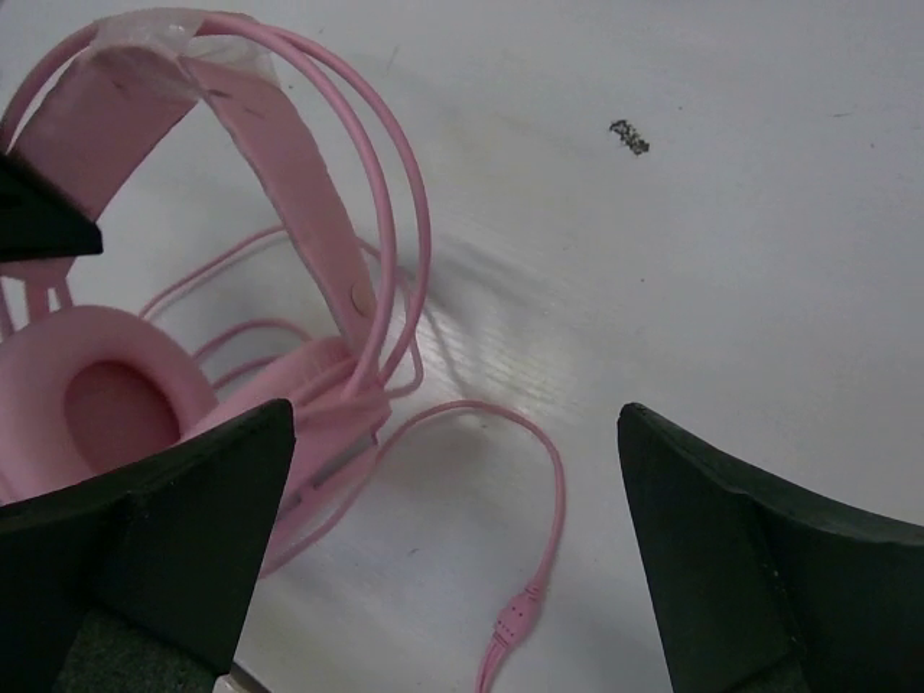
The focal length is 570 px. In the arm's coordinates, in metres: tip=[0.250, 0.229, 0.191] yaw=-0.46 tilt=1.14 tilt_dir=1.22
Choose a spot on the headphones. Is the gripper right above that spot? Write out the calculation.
Headphones: at (101, 390)
Where the gripper would land: (538, 454)
Offset right in the image ≈ -0.162 m
Offset up in the image ≈ 0.019 m
Image right, in the arm's axes = (cos(yaw), sin(yaw)) = (cos(-0.46), sin(-0.46)) = (0.896, -0.444)
Image up, in the arm's axes = (-sin(yaw), cos(yaw)) = (0.444, 0.896)
Move = offset right * image right + offset up * image up = -0.162 * (0.896, -0.444) + 0.019 * (0.444, 0.896) = (-0.137, 0.089) m
Goal = tip + move = (0.250, 0.229) + (-0.137, 0.089) = (0.113, 0.318) m
Distance to move = sqrt((-0.137)^2 + 0.089^2) = 0.163 m
Lined up (within 0.02 m)? 0.163 >= 0.02, so no
